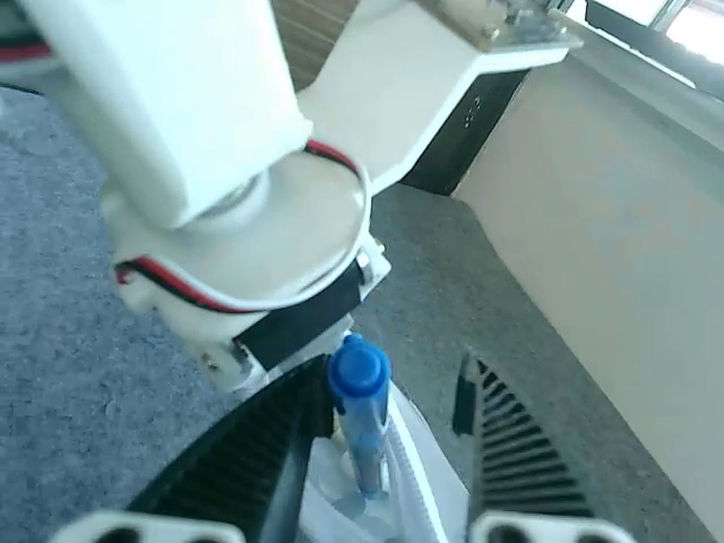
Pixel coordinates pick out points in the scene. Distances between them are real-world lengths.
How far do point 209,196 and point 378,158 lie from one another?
0.04 meters

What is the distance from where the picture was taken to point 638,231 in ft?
1.74

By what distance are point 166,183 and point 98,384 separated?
10.15 inches

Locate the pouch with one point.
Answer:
(421,488)

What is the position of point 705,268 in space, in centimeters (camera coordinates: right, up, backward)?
(30.2, 0.3, -47.0)

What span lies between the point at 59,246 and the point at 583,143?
21.36 inches

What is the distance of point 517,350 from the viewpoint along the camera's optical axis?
52.6 centimetres

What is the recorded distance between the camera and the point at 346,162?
113 mm

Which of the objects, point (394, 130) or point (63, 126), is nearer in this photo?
point (394, 130)

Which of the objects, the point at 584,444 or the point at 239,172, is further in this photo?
the point at 584,444

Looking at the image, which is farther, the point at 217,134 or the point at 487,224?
the point at 487,224

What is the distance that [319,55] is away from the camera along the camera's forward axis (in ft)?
2.01

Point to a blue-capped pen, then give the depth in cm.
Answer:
(360, 419), 11.9 cm

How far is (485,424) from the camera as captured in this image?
0.328 ft

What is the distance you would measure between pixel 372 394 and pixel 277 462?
2.6cm

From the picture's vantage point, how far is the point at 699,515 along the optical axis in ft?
1.48

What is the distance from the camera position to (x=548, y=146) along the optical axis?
25.58 inches

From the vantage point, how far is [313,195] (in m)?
0.11

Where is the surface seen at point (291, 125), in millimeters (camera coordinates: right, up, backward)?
(-15, 26, -91)
